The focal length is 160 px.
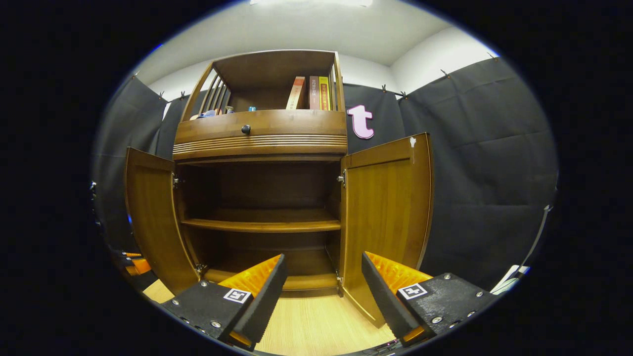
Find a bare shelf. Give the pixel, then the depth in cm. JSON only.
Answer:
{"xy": [262, 225], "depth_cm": 50.2}

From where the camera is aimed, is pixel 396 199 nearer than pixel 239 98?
Yes

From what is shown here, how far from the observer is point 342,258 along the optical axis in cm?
47.0

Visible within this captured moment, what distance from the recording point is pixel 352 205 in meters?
0.41

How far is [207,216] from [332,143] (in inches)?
23.95

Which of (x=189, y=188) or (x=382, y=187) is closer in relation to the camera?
(x=382, y=187)

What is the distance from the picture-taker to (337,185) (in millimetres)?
551

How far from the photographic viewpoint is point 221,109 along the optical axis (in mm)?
751

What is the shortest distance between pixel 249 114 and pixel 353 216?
1.517 feet

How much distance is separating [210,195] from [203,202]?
0.09 metres

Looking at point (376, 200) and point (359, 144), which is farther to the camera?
point (359, 144)

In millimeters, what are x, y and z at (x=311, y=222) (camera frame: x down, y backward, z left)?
(163, -547, 25)

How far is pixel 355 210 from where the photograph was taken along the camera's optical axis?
0.40 m

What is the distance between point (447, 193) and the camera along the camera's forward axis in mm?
745

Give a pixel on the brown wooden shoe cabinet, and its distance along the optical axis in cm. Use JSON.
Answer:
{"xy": [262, 136], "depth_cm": 41.8}

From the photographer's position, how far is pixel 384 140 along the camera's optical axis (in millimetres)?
1081

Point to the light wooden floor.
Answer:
(316, 316)

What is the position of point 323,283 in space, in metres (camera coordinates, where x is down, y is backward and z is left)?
(0.483, -0.537, -0.023)

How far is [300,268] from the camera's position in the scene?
66.8 centimetres

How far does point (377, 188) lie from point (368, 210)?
2.80 inches
